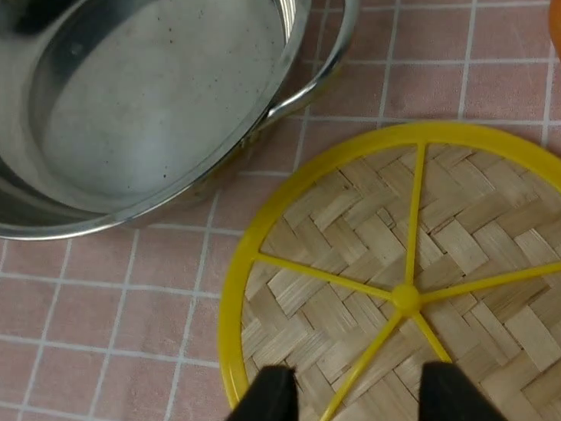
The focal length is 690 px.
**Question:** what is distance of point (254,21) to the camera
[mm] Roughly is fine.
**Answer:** That's 482 mm.

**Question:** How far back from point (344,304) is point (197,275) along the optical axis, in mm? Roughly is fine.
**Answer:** Roughly 70 mm.

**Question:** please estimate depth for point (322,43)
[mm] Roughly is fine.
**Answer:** 464 mm.

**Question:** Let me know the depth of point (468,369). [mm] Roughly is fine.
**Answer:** That's 330 mm.

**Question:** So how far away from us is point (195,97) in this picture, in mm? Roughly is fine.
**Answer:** About 478 mm from the camera.

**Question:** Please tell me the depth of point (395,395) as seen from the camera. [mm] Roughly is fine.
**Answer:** Roughly 336 mm.

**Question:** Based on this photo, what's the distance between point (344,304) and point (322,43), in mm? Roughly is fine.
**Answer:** Approximately 190 mm.

